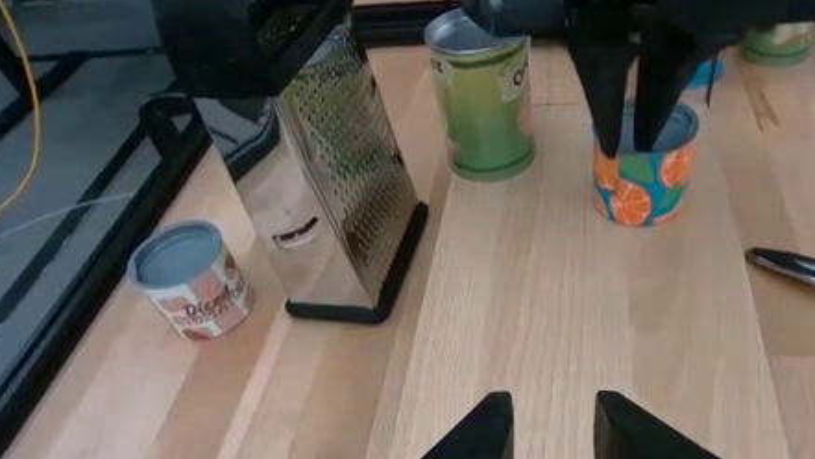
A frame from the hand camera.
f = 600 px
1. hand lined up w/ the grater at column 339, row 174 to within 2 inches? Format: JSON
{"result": false}
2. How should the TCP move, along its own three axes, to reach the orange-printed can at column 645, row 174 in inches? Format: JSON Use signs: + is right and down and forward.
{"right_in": 3.2, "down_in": -0.3, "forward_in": 11.1}
